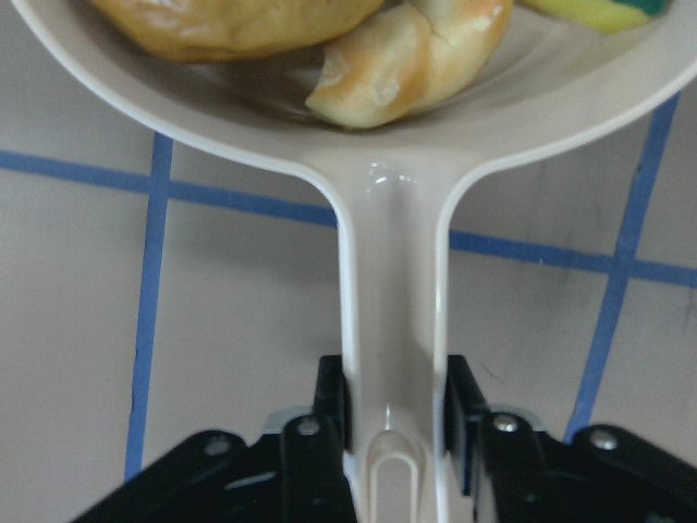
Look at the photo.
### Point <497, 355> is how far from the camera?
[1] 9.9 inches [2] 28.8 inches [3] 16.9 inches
[1]

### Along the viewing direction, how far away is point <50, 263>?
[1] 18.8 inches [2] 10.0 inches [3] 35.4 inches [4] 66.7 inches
[2]

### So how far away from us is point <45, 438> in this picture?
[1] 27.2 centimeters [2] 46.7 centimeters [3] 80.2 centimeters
[1]

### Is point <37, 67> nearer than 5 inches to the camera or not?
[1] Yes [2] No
[2]

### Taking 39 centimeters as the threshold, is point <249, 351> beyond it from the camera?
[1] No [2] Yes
[1]

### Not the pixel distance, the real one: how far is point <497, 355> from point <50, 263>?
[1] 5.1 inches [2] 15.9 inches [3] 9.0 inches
[3]

